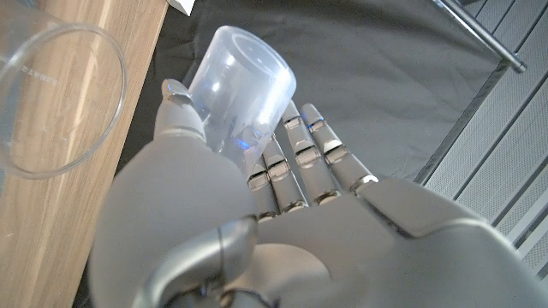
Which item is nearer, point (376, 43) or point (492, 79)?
point (376, 43)

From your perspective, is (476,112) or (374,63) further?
(476,112)

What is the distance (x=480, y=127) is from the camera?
0.598 m

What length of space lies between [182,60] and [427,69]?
63.9 cm

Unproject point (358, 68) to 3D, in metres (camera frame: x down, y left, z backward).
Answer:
(-0.218, -0.230, -0.497)

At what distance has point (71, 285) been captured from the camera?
0.518m

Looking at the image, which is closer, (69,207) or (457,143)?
(69,207)

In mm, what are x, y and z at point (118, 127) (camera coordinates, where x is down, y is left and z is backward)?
(-66, 338, -425)

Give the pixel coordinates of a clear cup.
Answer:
(56, 99)

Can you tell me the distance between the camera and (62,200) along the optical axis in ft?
1.136

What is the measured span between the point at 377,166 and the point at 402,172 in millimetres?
92

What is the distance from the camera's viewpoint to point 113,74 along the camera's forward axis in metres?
0.341

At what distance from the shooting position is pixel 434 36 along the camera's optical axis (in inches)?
19.57

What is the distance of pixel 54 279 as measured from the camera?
426 mm

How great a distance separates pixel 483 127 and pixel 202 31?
86.1cm

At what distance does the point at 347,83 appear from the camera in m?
0.505

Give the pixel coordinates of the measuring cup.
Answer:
(241, 90)

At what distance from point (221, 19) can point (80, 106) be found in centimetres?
31.5

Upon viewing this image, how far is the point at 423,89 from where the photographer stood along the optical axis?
53.3cm
